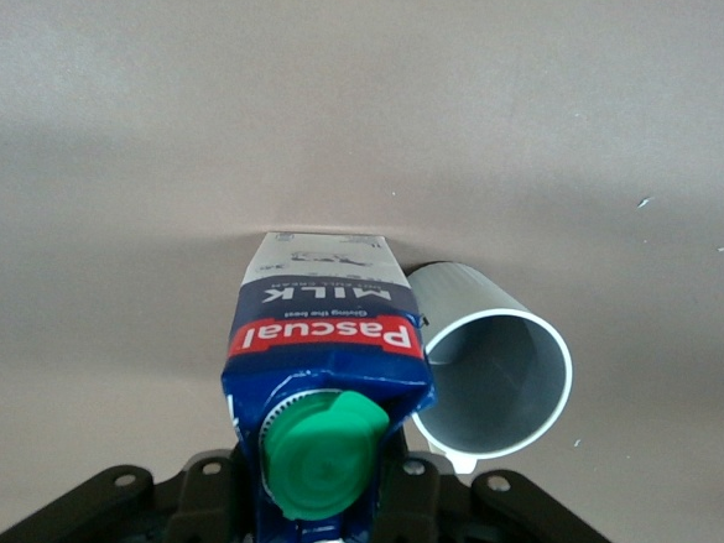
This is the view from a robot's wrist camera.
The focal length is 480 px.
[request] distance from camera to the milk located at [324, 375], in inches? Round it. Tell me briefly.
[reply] About 5 in.
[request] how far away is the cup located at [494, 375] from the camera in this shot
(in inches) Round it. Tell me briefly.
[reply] About 12 in.
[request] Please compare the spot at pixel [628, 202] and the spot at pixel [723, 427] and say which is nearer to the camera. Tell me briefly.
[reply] The spot at pixel [628, 202].
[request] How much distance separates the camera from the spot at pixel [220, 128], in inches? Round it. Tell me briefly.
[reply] Looks like 11 in.
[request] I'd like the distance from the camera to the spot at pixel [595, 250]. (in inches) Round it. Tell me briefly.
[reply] 13 in, roughly.
